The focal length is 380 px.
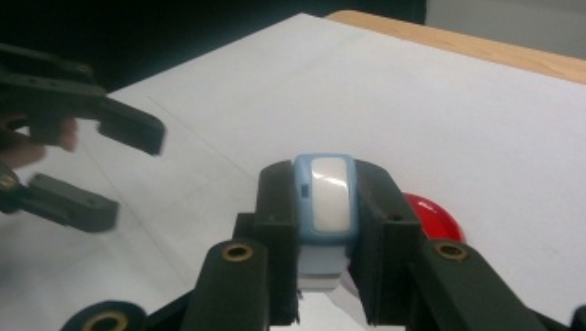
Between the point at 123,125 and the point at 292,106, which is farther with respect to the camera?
the point at 292,106

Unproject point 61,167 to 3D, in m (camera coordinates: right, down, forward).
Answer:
(-0.225, 0.002, 0.360)

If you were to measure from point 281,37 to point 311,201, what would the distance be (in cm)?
49.4

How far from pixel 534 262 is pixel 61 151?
1.377ft

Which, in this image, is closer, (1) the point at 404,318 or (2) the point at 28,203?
(1) the point at 404,318

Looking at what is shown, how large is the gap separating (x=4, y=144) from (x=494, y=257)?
304mm

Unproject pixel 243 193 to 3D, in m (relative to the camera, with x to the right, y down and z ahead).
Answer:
(-0.040, 0.022, 0.303)

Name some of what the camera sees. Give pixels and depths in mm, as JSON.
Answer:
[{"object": "red dish", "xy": [434, 215], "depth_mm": 243}]

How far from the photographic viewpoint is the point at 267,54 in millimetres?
504

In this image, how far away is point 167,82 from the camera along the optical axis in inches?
18.71

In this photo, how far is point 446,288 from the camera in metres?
0.061

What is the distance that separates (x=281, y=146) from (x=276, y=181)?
0.253 meters

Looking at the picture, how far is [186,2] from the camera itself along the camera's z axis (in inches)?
26.97

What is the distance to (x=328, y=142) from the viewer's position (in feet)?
1.119

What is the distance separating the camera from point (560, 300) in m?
0.205

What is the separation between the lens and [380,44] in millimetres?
489

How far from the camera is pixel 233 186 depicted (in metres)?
0.311

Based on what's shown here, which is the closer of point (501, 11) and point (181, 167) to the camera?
point (181, 167)
